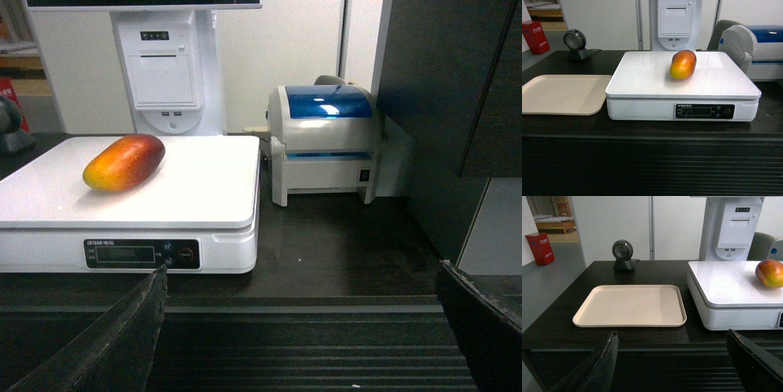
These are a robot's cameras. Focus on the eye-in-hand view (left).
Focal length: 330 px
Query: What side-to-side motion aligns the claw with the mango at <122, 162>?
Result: 18 cm to the left, roughly.
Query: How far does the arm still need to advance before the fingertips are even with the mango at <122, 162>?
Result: Still 29 cm.
